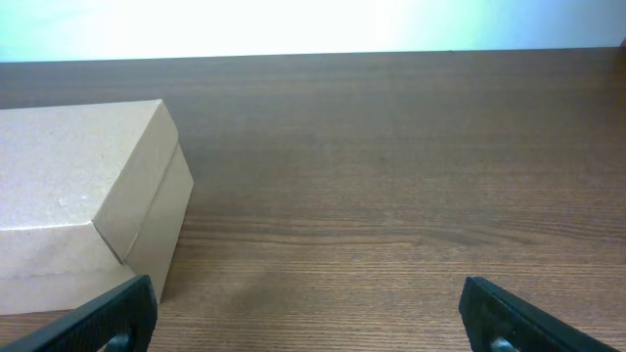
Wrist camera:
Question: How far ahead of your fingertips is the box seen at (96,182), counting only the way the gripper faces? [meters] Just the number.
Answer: 0.101

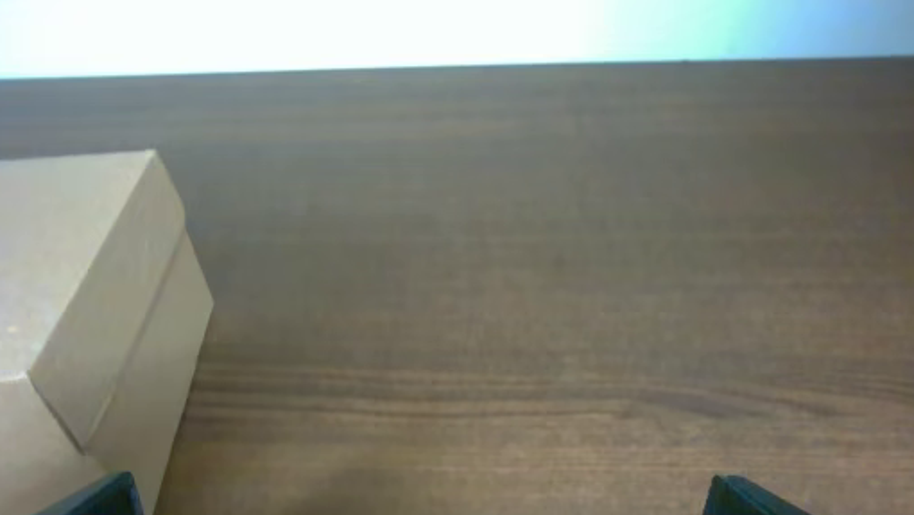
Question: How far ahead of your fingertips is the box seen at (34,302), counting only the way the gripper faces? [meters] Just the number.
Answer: 0.101

